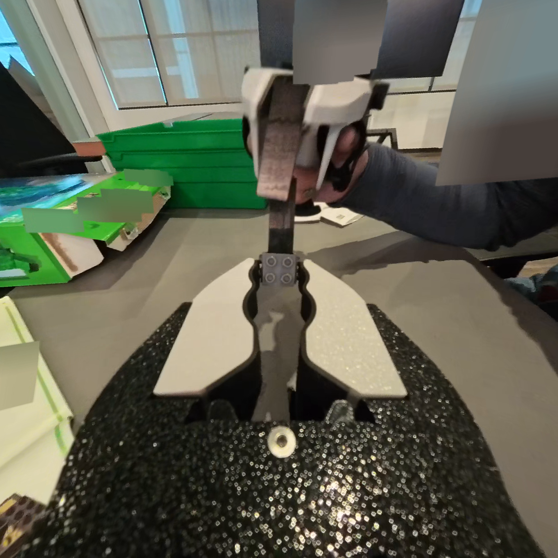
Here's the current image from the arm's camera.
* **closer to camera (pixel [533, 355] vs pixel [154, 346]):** Pixel [154, 346]
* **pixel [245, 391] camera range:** 7.3 cm
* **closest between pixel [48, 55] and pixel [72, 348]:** Pixel [72, 348]
